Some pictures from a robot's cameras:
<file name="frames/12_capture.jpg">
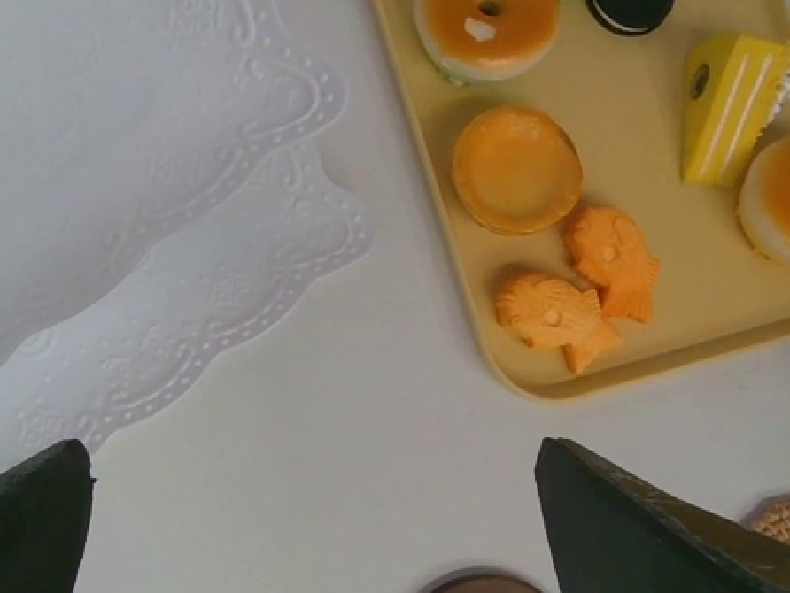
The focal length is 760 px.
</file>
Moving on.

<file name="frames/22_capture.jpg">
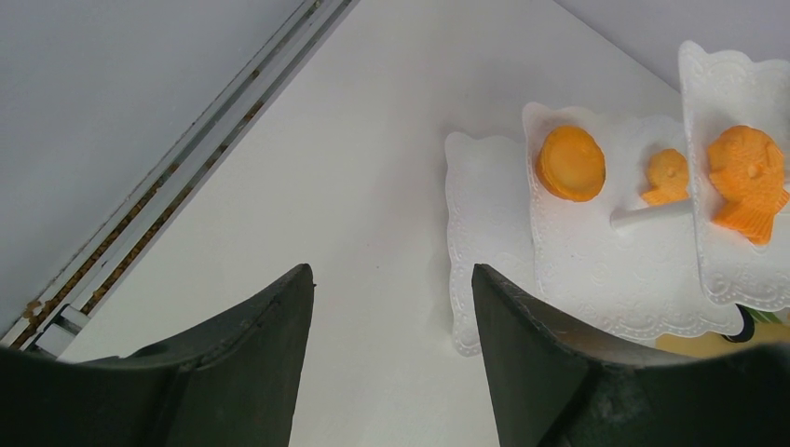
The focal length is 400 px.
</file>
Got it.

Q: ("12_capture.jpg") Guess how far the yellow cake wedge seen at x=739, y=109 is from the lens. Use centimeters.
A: 37.6 cm
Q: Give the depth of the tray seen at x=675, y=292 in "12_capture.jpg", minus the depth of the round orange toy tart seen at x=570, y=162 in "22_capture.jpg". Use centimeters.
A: 8.2 cm
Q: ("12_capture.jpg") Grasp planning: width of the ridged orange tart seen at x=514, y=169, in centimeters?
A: 6.3 cm
